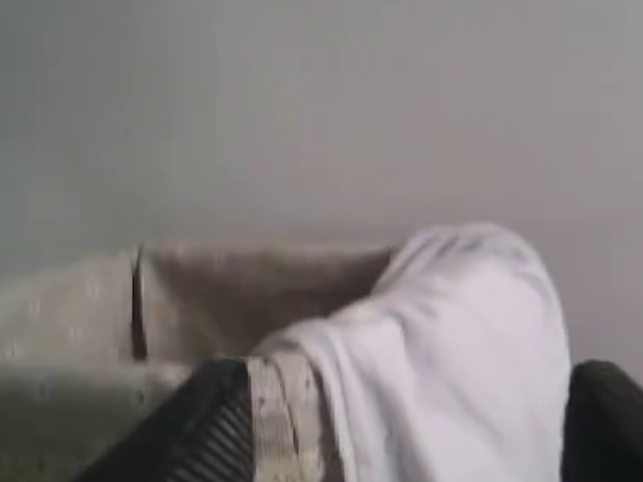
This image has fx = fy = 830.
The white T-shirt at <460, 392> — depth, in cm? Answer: 34.9 cm
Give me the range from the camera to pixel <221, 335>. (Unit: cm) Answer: 59.3 cm
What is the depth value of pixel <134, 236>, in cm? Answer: 79.9 cm
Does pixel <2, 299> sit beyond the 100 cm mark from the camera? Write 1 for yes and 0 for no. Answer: 0
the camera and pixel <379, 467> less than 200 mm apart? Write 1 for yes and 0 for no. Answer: 0
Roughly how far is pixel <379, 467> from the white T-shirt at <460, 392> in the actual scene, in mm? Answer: 55 mm
